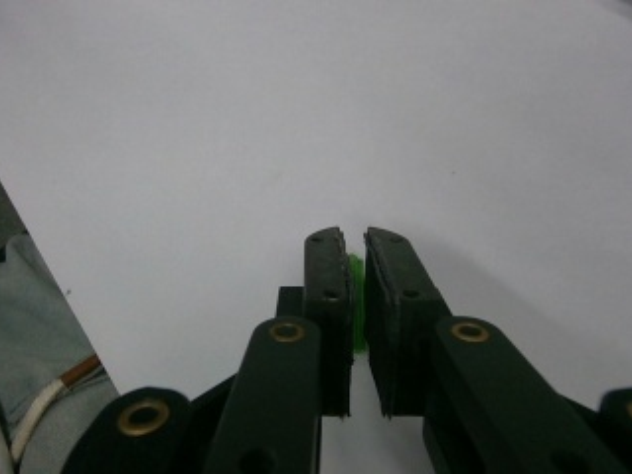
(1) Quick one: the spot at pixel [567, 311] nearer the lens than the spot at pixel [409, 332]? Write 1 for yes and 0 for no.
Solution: 0
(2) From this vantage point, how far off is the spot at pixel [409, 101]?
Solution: About 5.4 inches.
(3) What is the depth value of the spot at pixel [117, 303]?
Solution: About 4.9 inches.
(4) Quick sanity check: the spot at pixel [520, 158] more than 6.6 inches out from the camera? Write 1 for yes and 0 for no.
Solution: 0
